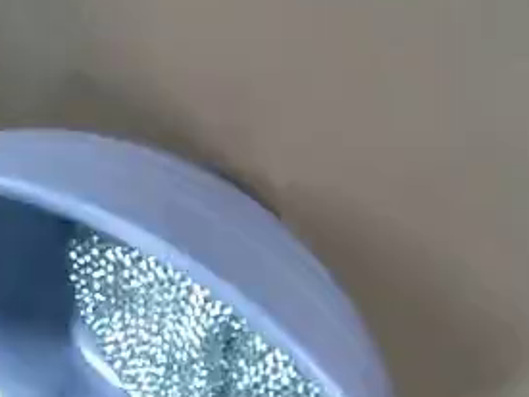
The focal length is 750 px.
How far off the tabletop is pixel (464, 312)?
Its height is 0.0 inches.
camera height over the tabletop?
The camera is at 5.4 inches.
